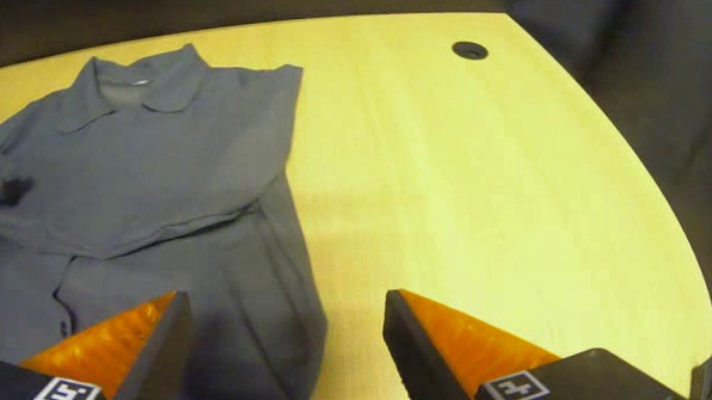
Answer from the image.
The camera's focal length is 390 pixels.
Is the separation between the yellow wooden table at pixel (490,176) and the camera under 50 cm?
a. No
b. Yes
b.

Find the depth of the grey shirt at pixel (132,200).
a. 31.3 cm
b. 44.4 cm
a.

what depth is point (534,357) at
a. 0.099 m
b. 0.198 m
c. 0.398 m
a.

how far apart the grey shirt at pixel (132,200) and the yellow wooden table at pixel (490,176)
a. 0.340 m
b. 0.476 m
a.

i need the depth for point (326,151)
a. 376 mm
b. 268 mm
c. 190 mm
a.

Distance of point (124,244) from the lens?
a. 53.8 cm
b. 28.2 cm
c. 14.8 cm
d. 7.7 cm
b.

